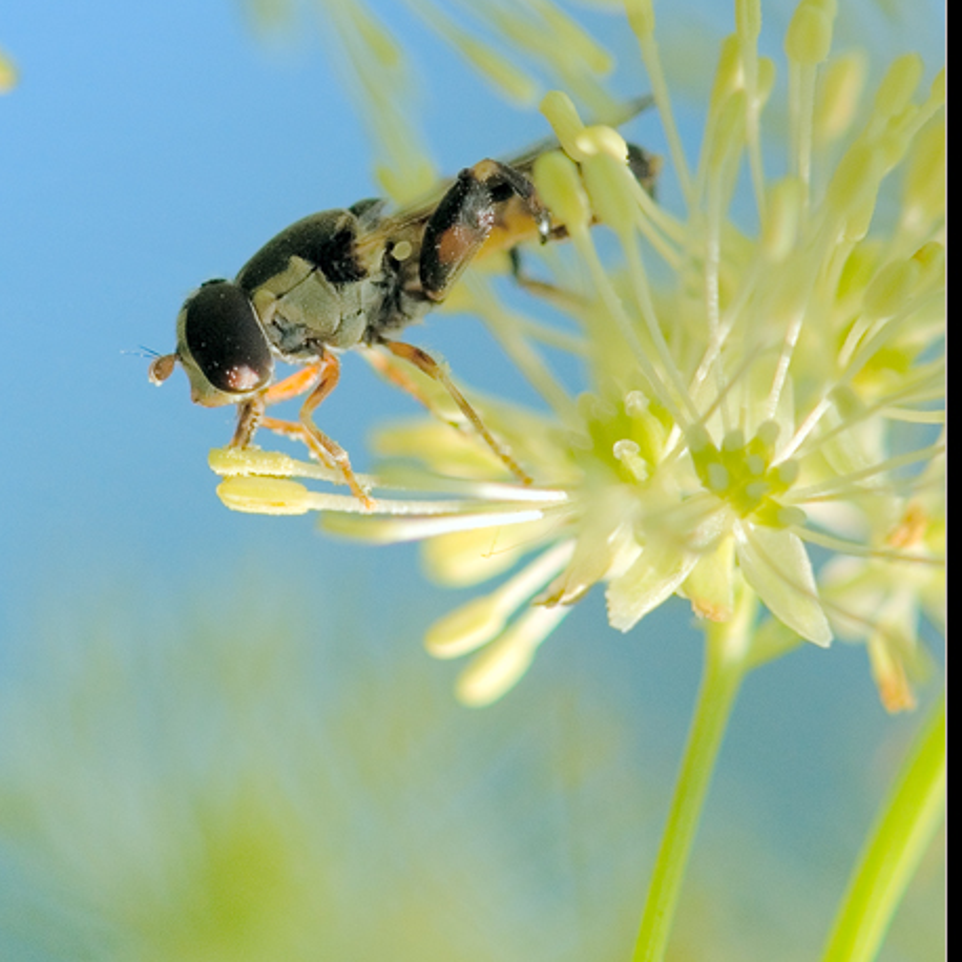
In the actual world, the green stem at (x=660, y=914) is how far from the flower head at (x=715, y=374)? 0.008 m
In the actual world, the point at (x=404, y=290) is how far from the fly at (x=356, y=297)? 0.001 m
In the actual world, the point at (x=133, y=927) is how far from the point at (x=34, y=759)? 0.005 m
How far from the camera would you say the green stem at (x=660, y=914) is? 0.034 m
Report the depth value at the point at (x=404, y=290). 0.041 m
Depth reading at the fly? 0.040 m
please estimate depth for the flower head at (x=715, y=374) 0.036 m
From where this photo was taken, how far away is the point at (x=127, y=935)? 0.057 m
